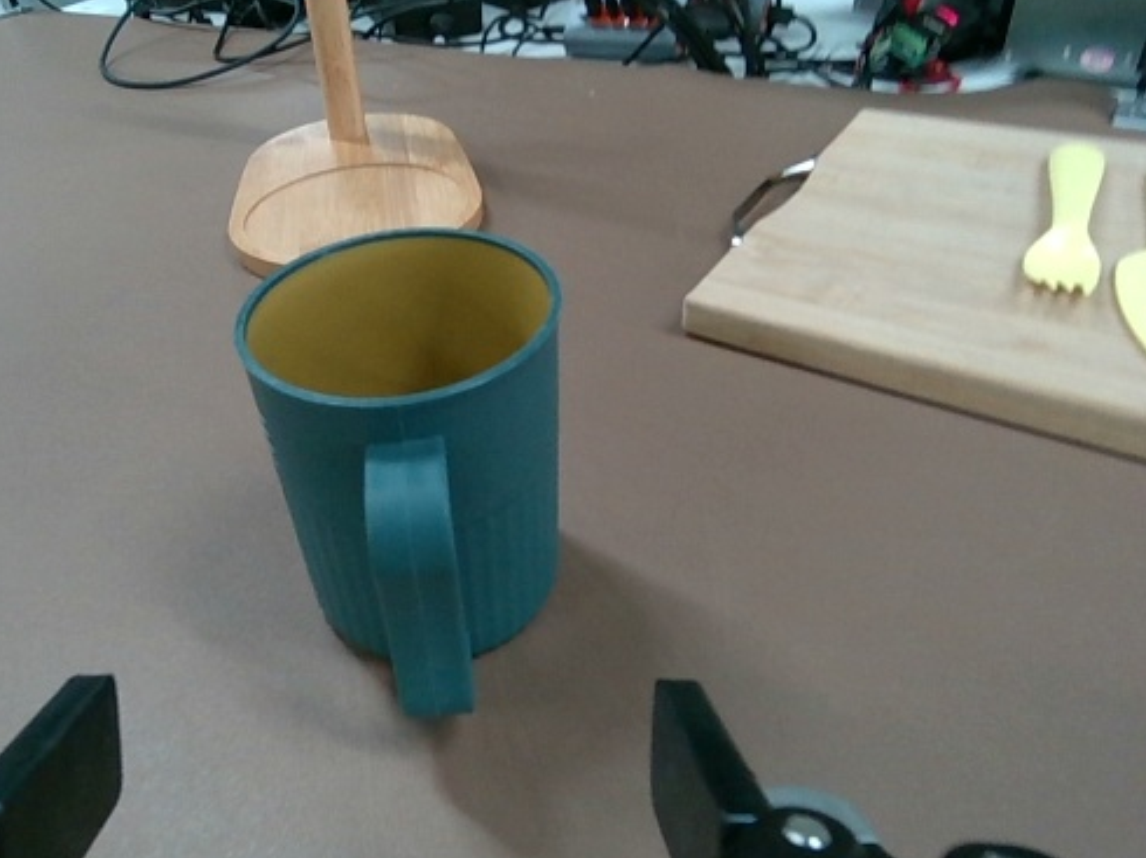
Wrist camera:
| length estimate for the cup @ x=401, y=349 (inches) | 5.0 |
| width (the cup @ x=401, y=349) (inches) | 2.8 |
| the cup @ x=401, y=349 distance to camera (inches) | 10.9 |
